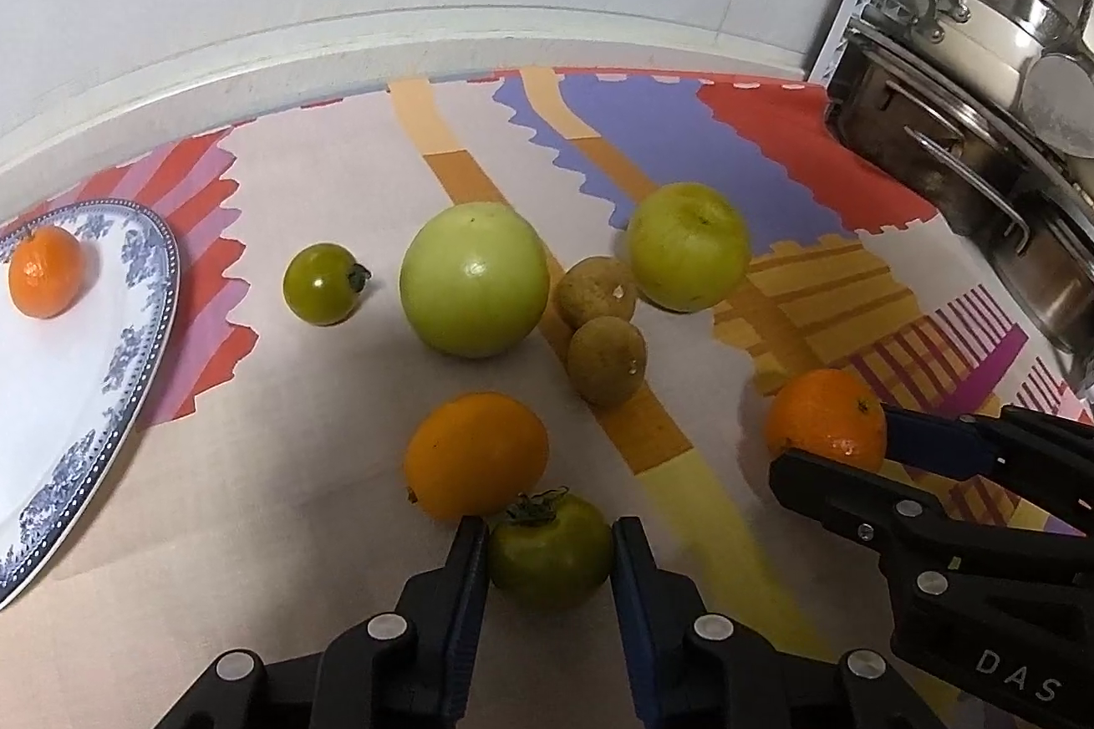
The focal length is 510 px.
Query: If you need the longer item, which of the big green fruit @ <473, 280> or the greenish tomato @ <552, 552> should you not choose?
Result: The greenish tomato
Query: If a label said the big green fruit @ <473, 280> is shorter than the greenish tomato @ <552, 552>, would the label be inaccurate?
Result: Yes
